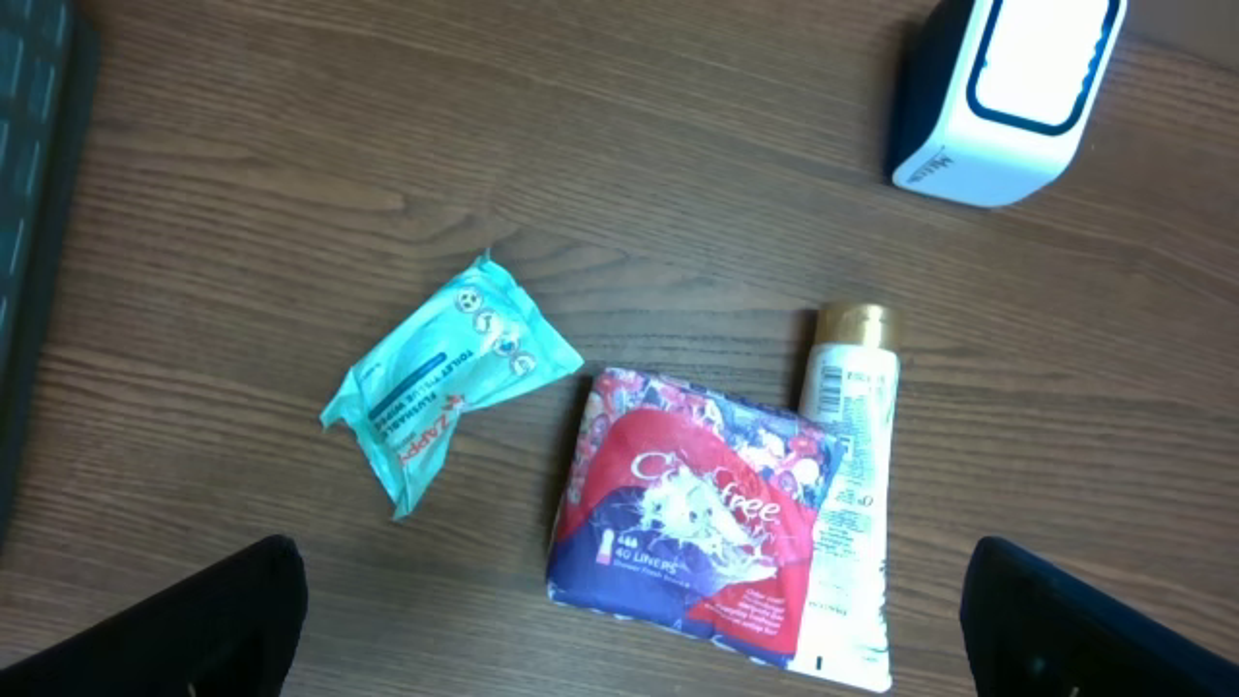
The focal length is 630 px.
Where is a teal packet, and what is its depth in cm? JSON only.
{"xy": [475, 349], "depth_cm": 33.0}
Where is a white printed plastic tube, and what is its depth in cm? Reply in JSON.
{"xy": [854, 361], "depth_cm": 34.0}
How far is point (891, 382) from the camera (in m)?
0.344
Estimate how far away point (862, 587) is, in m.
0.334
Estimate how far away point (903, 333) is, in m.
0.400
